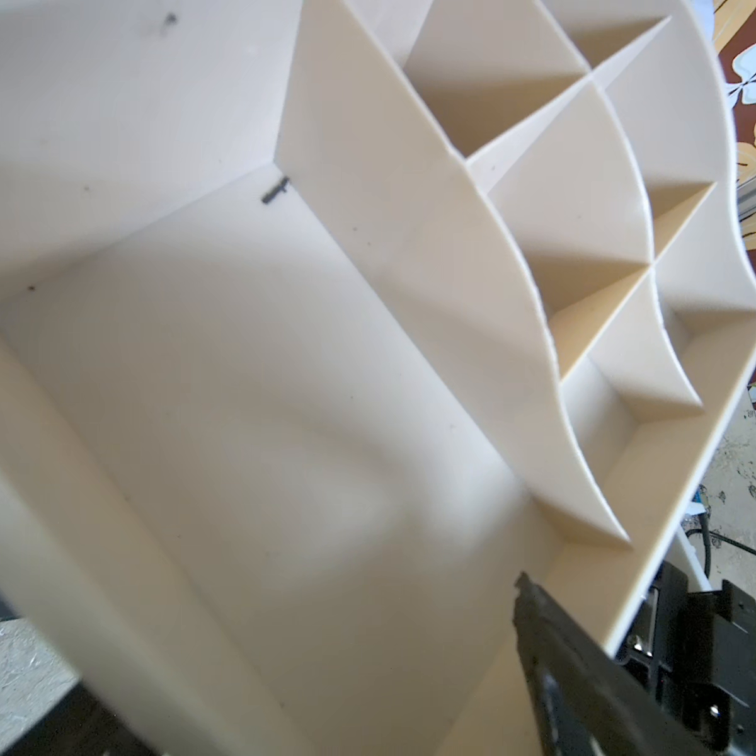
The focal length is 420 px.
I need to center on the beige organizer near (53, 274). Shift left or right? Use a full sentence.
In the photo, the beige organizer near (53, 274) is found to the left of the gripper.
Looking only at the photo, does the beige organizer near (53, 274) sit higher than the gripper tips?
Yes.
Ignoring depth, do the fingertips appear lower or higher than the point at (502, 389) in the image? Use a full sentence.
The fingertips are lower in the image.
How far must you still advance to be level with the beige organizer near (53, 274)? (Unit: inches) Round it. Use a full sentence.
Moving straight along its axis, the tool tip reaches the level of the beige organizer near (53, 274) after 1in.
